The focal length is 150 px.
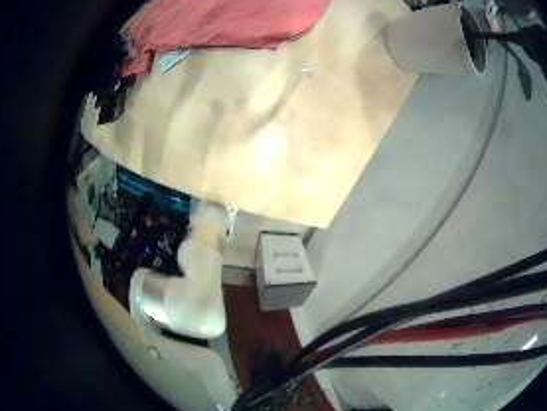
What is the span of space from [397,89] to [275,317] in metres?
1.718

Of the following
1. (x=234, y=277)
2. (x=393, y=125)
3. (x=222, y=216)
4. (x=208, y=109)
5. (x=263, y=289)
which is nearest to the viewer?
(x=208, y=109)

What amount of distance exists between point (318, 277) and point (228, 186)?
1.107 meters

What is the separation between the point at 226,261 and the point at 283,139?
1602mm

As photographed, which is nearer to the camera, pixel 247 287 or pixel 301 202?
pixel 301 202

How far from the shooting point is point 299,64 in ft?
0.720

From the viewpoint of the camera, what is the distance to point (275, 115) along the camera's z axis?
0.282 meters

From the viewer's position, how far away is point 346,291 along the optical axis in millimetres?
844

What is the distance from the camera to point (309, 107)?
0.271 m

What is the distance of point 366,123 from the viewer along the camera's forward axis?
0.929 ft

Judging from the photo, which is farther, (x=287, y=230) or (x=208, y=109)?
(x=287, y=230)

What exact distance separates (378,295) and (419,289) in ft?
0.815

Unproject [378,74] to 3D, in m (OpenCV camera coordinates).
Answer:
(0.217, -0.320, 0.207)

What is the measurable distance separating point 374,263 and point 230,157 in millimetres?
856

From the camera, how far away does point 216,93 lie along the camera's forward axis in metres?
0.254

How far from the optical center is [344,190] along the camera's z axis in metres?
0.395

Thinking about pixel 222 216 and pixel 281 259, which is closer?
pixel 222 216

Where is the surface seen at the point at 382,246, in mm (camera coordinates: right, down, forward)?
(564, 243, 646)

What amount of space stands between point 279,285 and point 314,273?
1.219 ft

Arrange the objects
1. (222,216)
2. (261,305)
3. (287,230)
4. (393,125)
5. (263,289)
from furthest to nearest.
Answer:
(287,230) → (261,305) → (263,289) → (393,125) → (222,216)

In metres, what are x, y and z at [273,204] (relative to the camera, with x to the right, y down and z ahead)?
(-0.001, -0.002, 0.405)

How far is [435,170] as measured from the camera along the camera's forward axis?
1.269 feet

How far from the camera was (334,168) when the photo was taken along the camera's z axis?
35.4cm
